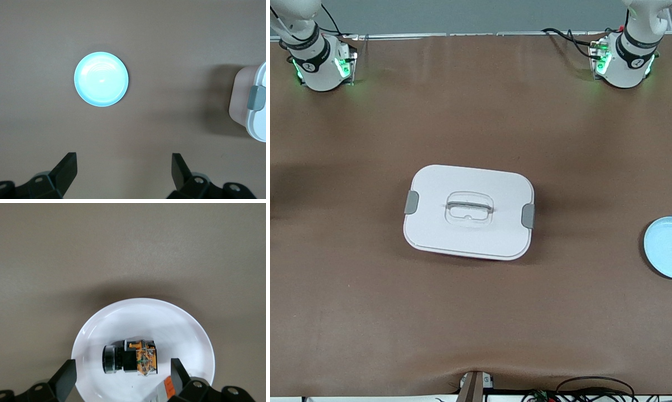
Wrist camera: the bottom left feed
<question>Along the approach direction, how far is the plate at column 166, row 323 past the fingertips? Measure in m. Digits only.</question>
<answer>0.050</answer>
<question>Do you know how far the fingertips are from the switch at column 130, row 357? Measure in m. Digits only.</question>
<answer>0.033</answer>
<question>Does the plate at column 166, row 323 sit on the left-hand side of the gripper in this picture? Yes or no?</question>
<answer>no</answer>
